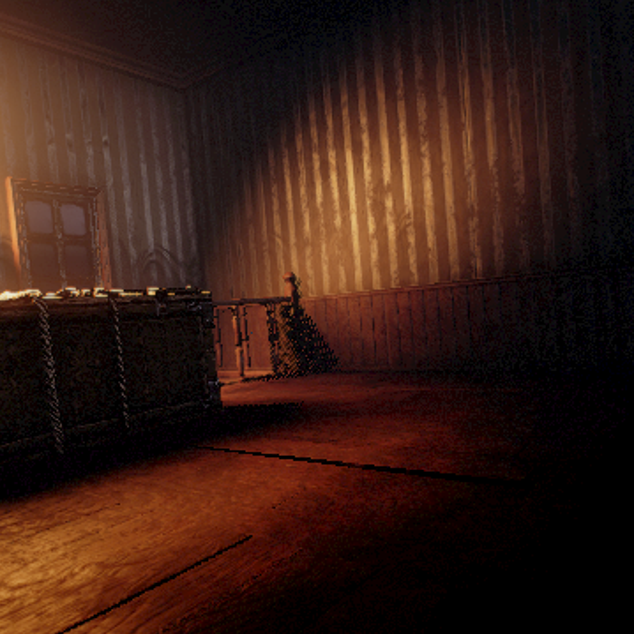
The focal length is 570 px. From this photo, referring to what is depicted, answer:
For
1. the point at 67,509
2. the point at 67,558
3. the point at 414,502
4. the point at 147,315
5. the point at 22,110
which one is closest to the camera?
the point at 67,558

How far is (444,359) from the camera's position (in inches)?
218

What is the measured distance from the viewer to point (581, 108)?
15.4 ft

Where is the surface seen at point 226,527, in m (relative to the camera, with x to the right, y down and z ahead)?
(-0.30, 0.70, 1.86)

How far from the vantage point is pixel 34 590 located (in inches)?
59.4

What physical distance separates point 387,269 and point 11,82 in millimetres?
4343

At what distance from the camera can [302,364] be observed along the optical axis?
21.7 ft

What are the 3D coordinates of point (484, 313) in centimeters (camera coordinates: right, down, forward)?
(157, -2, 525)

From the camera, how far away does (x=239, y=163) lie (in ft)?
23.5

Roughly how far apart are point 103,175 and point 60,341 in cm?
400

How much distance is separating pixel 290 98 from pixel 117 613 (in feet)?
20.2

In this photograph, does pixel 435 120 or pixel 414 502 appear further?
pixel 435 120

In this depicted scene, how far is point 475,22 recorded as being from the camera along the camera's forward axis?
17.1ft

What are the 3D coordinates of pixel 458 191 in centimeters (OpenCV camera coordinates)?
(134, -117, 540)

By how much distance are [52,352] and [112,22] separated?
4561 millimetres

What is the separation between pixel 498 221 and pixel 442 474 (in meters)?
3.54

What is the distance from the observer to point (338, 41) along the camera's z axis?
6149 mm

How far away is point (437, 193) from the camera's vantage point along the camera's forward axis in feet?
18.2

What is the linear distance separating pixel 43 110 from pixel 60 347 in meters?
4.05

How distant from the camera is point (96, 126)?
6.69m

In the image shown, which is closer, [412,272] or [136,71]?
[412,272]

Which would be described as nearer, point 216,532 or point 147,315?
point 216,532

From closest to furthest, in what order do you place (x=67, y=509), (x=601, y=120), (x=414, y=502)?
(x=414, y=502) < (x=67, y=509) < (x=601, y=120)
